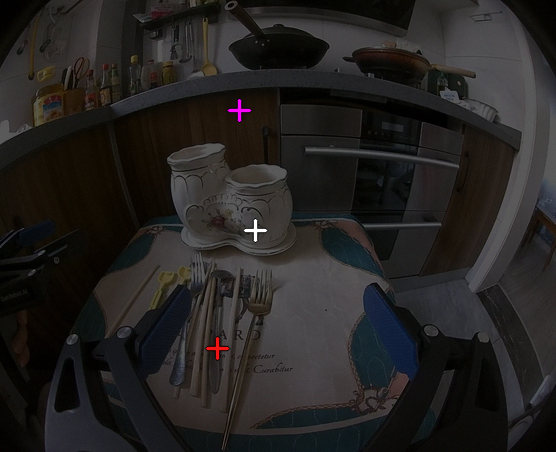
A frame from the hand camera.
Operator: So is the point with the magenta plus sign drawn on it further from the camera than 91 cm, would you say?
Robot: No
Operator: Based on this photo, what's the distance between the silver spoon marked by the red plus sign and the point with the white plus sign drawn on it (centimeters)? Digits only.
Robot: 15.0
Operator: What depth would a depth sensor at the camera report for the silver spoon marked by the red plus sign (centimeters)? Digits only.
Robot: 19.3
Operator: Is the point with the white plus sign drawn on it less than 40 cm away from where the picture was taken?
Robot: Yes
